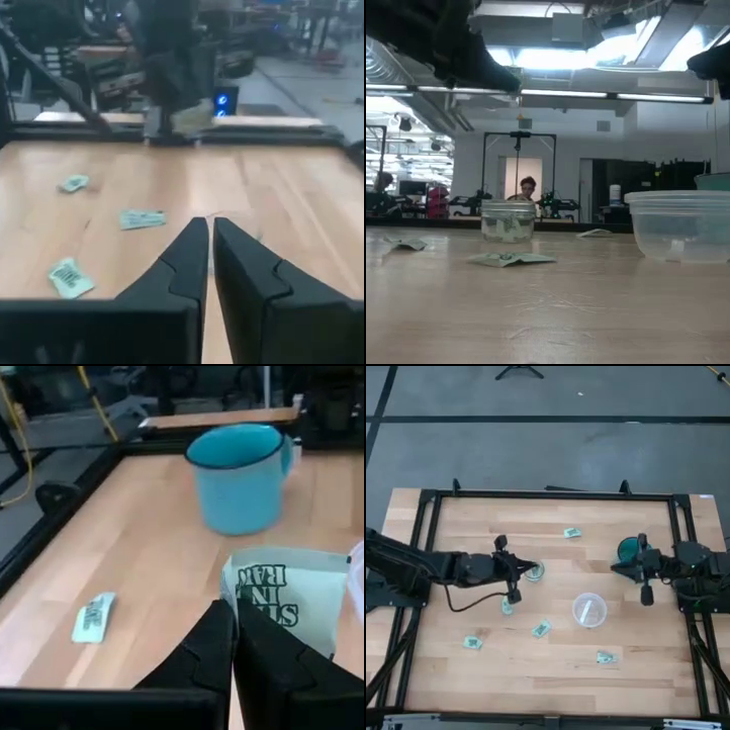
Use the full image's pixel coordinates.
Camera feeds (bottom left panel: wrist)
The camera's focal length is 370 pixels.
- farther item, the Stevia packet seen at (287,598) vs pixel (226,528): pixel (226,528)
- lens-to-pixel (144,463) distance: 635 millimetres
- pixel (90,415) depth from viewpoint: 3446 millimetres
